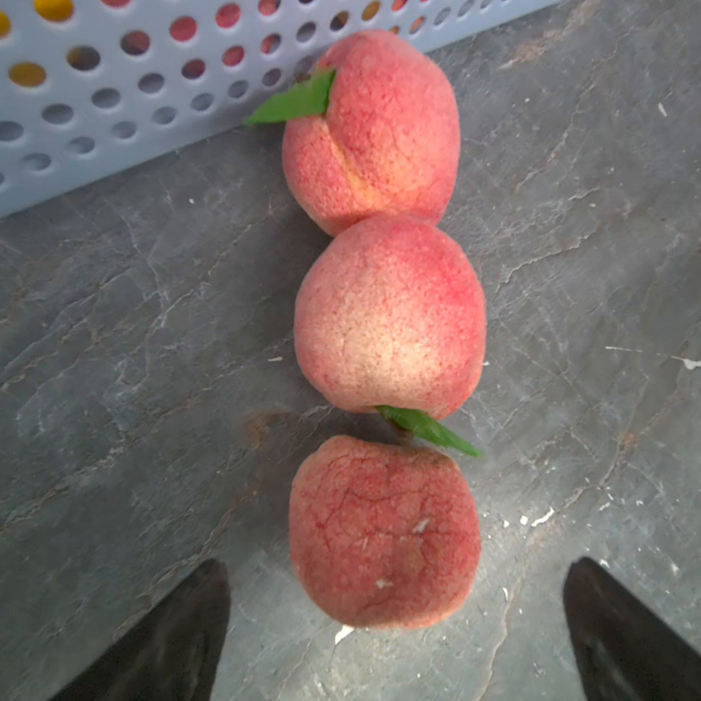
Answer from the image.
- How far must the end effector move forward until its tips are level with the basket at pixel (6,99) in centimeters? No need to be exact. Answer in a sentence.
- The forward offset of the basket at pixel (6,99) from the gripper's fingertips along the approach axis is 6 centimeters.
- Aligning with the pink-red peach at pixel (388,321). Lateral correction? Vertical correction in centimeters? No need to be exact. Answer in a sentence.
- Depth aside, aligning with the pink-red peach at pixel (388,321) needs a move of 0 centimeters left and 5 centimeters up.
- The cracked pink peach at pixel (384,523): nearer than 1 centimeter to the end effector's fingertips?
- no
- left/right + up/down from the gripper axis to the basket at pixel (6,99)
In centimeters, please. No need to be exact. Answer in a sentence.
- The alignment correction needed for the basket at pixel (6,99) in the end effector's frame is 11 centimeters left and 10 centimeters up.
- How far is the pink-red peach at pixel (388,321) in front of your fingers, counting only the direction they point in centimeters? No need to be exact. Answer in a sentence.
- For the fingertips to be even with the pink-red peach at pixel (388,321), the arm must advance 4 centimeters.
